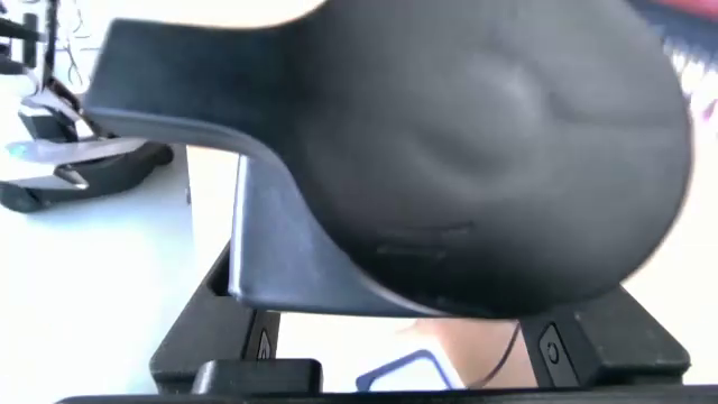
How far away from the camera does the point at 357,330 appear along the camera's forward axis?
41.4 cm

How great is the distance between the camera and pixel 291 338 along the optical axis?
399 mm
